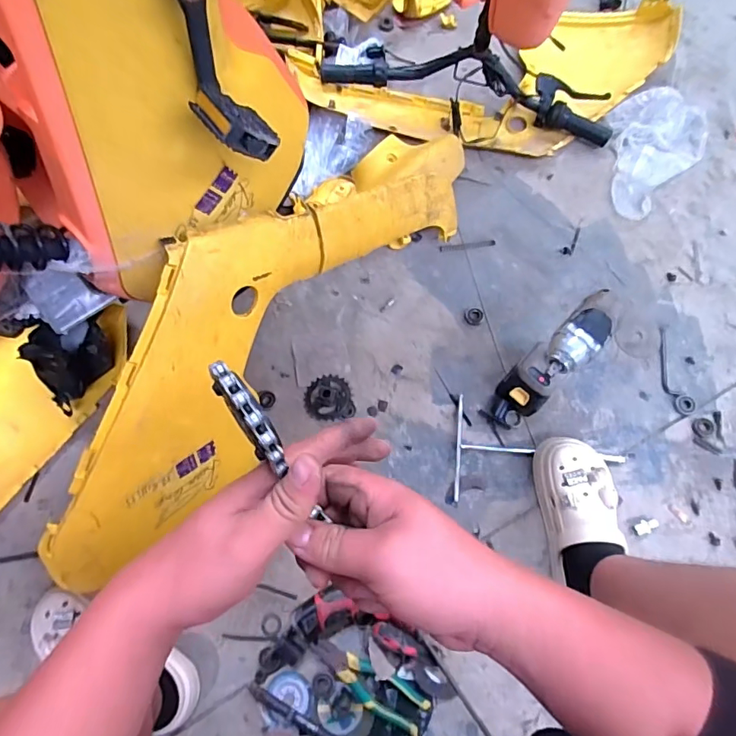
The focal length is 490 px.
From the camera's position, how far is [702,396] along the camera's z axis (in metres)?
0.925

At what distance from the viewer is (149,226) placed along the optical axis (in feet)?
1.805

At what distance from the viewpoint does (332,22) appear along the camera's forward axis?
120.8 cm

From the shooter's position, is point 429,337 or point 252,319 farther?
point 429,337

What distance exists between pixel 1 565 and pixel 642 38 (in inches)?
68.87

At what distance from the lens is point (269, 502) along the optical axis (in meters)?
0.263

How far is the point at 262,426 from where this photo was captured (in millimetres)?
254

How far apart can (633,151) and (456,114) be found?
1.324 ft

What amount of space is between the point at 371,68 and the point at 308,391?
2.450ft

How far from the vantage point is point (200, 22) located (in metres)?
0.396

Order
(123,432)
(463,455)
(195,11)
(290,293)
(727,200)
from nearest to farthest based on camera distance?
(195,11) < (123,432) < (463,455) < (290,293) < (727,200)

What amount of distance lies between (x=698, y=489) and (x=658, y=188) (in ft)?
2.111

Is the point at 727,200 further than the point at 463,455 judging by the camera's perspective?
Yes

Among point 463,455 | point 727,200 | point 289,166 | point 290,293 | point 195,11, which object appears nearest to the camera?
point 195,11

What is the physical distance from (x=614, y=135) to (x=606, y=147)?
0.033m

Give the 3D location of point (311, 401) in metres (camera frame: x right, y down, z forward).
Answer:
(-0.106, 0.062, 0.907)

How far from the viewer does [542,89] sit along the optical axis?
1.089 meters

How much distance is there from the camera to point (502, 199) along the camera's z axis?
1.052 m

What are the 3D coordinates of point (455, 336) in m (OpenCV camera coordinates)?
(0.171, -0.061, 0.946)

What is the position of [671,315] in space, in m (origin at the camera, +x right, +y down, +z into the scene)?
(0.608, -0.104, 0.974)

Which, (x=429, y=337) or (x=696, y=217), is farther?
(x=696, y=217)

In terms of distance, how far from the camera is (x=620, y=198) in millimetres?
1058

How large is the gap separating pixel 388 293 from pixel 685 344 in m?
0.591
